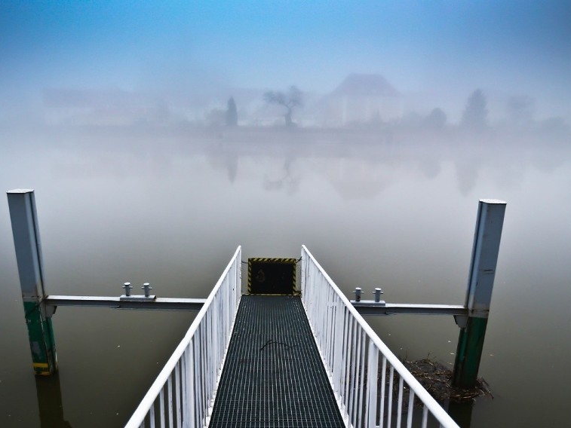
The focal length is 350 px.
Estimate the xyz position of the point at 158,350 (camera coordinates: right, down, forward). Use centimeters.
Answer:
(-287, 309, 786)

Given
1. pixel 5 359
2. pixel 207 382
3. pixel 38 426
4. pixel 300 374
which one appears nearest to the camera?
pixel 207 382

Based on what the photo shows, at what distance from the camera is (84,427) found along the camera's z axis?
5879 millimetres

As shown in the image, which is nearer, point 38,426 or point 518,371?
point 38,426

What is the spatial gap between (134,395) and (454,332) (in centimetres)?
732

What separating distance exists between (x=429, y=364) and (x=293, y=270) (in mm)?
3521

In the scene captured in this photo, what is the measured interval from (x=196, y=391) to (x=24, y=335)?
7.50 metres

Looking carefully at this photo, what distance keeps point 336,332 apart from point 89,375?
228 inches

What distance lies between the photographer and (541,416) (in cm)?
634

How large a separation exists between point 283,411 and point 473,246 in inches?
171

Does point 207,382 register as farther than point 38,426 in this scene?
No

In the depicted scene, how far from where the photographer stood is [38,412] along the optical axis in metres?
6.05

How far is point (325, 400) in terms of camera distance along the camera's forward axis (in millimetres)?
3383

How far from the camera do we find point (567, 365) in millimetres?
7626

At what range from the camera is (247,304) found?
5.84 m

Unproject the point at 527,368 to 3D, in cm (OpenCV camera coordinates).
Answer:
(501, 321, 751)

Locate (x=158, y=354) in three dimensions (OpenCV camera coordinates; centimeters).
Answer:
(-283, 312, 769)

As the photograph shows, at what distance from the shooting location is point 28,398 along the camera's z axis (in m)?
6.20

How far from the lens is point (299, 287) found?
12.0 m

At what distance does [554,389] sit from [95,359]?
9.16m

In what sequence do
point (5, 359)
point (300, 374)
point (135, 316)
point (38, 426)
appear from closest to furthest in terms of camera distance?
point (300, 374) < point (38, 426) < point (5, 359) < point (135, 316)

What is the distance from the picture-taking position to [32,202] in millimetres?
5755

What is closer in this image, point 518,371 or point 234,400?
point 234,400
